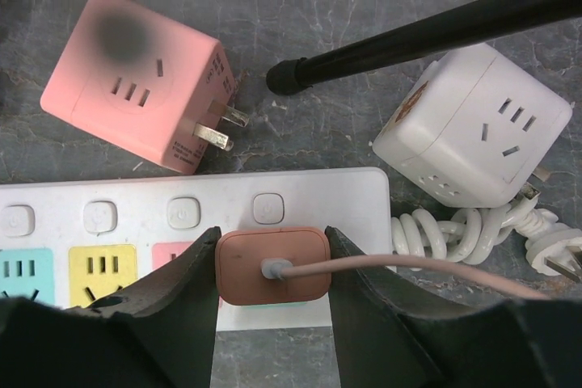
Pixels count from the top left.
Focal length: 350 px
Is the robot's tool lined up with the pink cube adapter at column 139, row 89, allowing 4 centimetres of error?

no

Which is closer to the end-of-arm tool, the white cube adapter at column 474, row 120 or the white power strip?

the white power strip

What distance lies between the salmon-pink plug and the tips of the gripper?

3.4 centimetres

